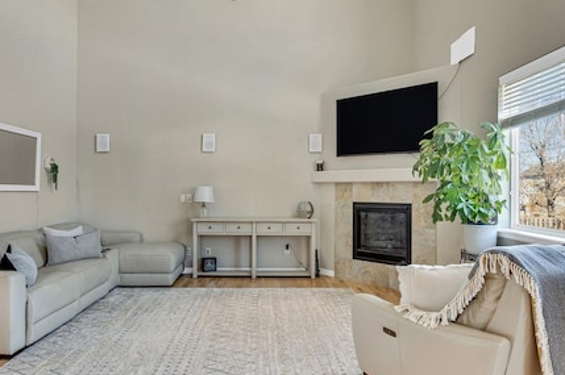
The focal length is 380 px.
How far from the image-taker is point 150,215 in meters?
5.49

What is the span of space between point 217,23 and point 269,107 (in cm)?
145

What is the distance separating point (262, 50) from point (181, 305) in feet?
12.2

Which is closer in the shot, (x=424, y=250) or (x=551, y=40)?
(x=551, y=40)

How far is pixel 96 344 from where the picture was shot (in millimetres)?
2933

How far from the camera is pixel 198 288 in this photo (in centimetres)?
465

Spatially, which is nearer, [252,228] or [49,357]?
[49,357]

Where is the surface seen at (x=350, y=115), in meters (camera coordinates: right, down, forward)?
(0.93, -1.00, 5.27)

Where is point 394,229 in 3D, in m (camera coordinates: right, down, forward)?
(1.43, 0.54, 4.97)

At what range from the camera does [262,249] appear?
5.54 meters

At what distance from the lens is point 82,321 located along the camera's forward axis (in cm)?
341

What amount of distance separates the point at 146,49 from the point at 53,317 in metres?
3.94

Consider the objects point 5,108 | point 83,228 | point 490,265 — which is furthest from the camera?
point 83,228

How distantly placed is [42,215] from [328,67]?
4330mm

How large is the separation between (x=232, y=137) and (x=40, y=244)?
2.79 m

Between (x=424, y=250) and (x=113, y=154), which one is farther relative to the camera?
(x=113, y=154)

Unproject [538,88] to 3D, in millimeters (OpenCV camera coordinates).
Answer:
(1994, -775, 3064)

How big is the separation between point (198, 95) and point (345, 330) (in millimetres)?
3864

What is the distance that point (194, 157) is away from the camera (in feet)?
18.2

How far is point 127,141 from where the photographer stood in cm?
549

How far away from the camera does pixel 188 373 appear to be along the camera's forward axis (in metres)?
2.49

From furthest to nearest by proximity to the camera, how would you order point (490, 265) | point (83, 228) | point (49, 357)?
point (83, 228) > point (49, 357) > point (490, 265)

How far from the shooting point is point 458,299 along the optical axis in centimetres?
168
